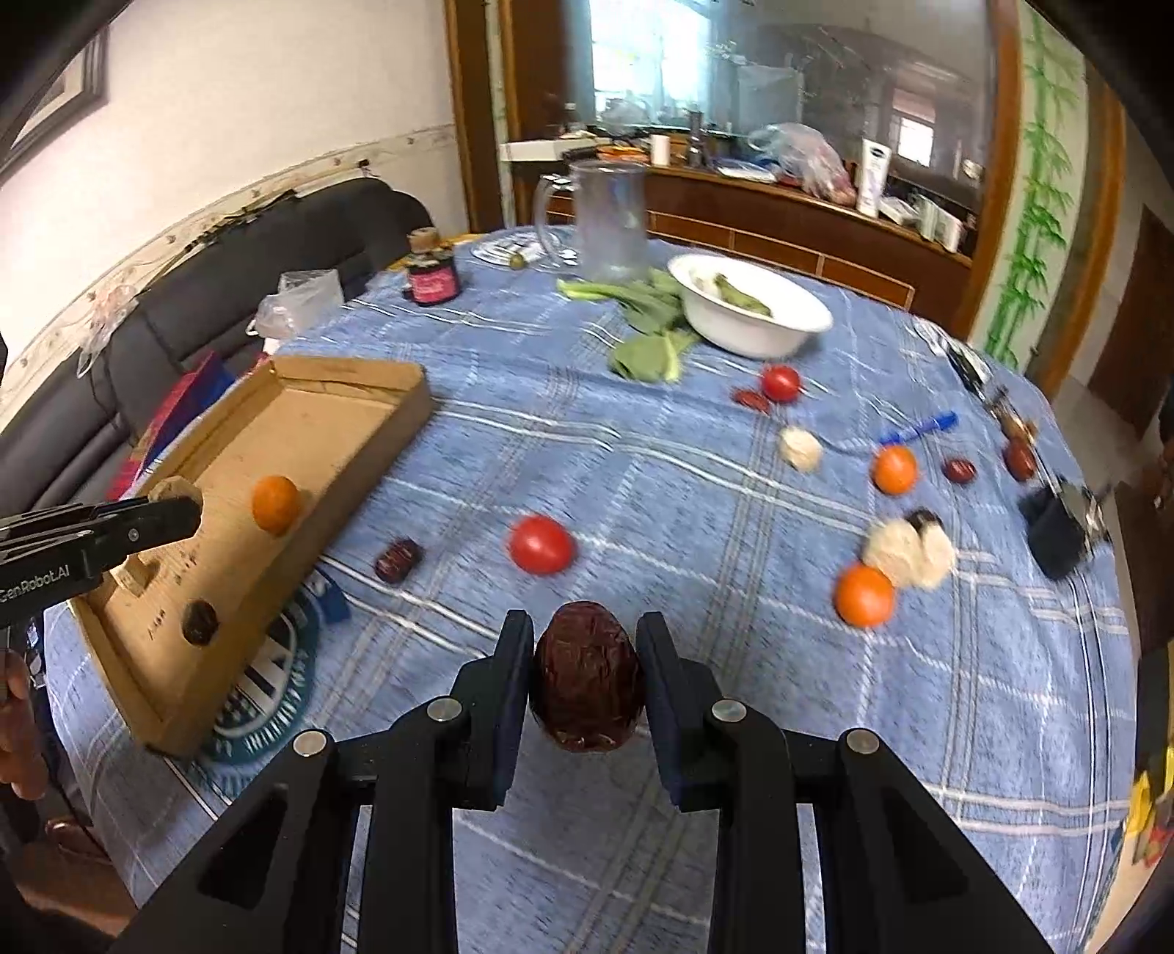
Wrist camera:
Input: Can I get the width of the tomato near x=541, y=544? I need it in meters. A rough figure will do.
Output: 0.03 m
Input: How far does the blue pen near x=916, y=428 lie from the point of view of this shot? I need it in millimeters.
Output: 296 mm
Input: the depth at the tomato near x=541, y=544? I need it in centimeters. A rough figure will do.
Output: 22 cm
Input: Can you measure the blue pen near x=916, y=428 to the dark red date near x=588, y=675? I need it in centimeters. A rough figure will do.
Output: 36 cm
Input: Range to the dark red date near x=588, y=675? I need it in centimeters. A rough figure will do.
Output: 9 cm
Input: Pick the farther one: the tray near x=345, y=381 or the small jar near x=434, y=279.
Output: the small jar
